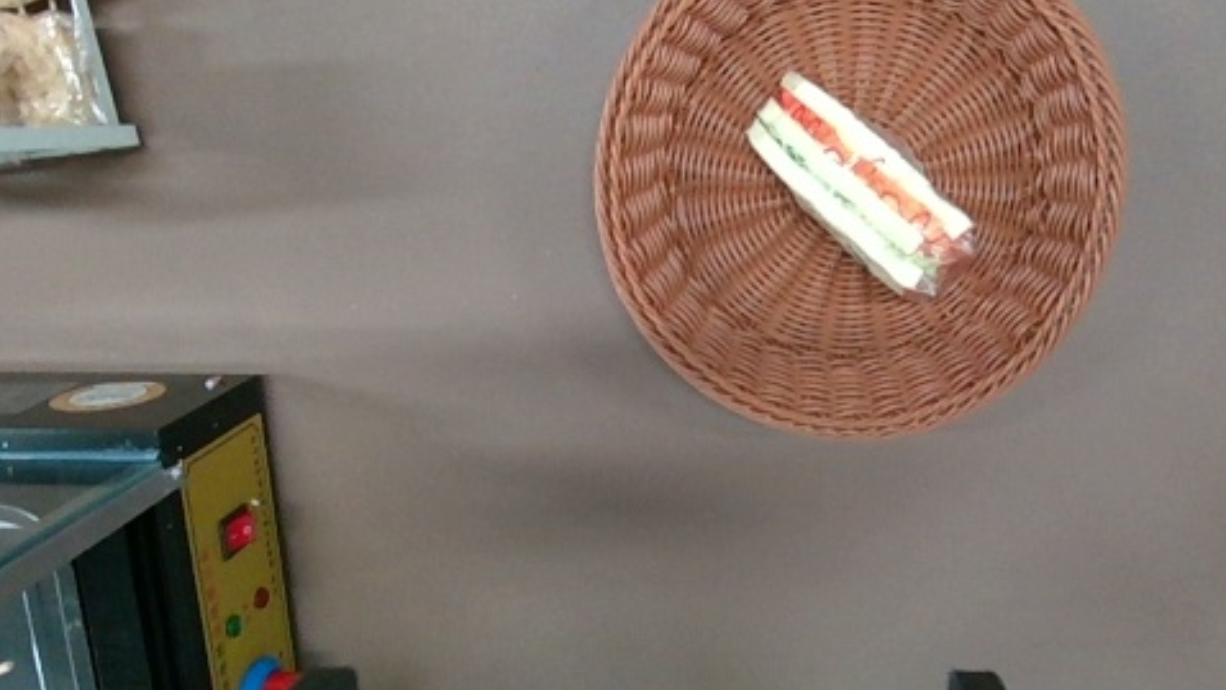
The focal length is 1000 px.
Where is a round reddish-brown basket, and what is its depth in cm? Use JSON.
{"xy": [729, 301], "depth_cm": 61.1}
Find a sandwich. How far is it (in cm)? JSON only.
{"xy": [857, 188], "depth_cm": 51.0}
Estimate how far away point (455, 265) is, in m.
0.624
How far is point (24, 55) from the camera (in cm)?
55.0
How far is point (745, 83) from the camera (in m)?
0.578
